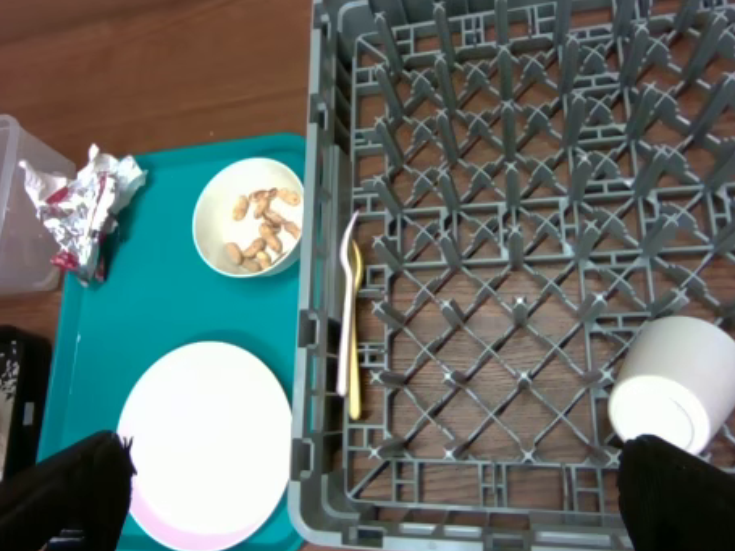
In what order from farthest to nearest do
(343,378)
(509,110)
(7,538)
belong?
(343,378), (509,110), (7,538)

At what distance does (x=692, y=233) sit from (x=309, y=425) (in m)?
0.34

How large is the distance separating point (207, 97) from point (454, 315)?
406 mm

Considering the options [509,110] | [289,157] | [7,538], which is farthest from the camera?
[289,157]

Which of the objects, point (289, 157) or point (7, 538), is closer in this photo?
point (7, 538)

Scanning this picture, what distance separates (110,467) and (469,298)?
0.40m

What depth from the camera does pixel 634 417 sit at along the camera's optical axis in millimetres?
320

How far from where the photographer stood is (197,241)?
0.52m

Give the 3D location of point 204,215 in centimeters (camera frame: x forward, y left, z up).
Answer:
(52.8, 16.4, 6.0)

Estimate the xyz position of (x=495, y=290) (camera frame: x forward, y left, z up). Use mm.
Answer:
(459, -112, -13)

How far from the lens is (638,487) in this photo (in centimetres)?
8.9

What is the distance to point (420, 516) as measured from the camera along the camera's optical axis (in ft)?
1.41

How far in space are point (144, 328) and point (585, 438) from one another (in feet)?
1.44

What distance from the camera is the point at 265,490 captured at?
1.550 ft

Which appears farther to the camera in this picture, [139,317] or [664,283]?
[139,317]

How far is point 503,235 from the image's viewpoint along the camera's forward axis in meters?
0.46

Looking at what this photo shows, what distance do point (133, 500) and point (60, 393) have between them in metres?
0.15

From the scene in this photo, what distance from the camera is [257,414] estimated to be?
490 mm

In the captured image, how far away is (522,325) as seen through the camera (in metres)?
0.45

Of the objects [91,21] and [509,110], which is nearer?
[509,110]

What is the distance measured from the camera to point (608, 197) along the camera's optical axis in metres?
0.45

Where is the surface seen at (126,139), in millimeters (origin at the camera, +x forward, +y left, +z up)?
(636, 292, 165)

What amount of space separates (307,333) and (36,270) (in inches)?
14.21
